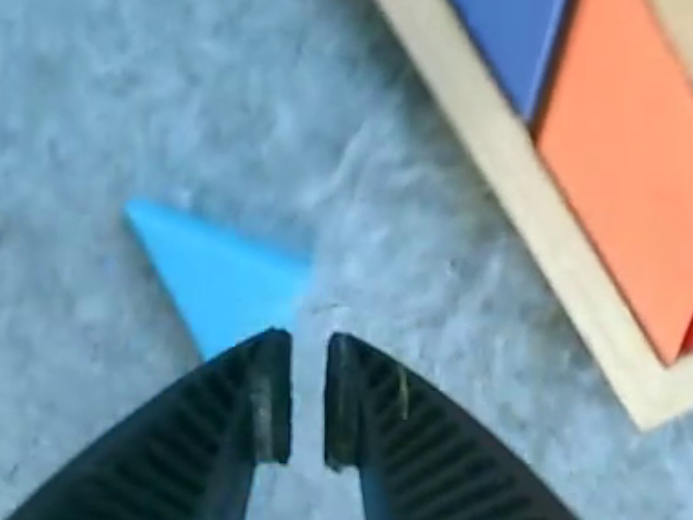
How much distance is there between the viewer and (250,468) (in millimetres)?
115

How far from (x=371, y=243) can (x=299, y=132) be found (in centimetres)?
2.4

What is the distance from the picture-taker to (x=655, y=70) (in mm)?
129

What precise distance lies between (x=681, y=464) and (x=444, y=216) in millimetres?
71

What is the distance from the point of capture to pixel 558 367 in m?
0.160

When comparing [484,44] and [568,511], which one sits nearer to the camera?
[568,511]

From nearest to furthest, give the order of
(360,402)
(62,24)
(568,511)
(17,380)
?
(568,511) < (360,402) < (62,24) < (17,380)

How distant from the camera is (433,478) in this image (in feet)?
0.319

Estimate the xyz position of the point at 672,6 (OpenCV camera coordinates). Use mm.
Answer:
(51, -39, 126)

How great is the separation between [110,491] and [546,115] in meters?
0.086

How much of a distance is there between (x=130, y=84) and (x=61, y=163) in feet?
0.063

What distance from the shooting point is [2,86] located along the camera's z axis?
0.139 metres

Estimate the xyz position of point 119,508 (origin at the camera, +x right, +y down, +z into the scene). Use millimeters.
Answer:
(-24, 27, 91)

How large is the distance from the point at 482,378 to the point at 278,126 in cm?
6.2

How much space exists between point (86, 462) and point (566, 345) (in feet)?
0.311

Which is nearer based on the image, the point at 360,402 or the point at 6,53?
the point at 360,402

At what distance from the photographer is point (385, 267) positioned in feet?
0.500

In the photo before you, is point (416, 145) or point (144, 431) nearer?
point (144, 431)

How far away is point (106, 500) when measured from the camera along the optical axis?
0.091 m

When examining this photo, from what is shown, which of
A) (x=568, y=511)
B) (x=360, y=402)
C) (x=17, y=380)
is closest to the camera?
(x=568, y=511)

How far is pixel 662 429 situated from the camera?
0.165 meters

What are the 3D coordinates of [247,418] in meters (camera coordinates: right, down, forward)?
(-0.013, 0.021, 0.111)

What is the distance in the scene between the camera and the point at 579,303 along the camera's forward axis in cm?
14.5
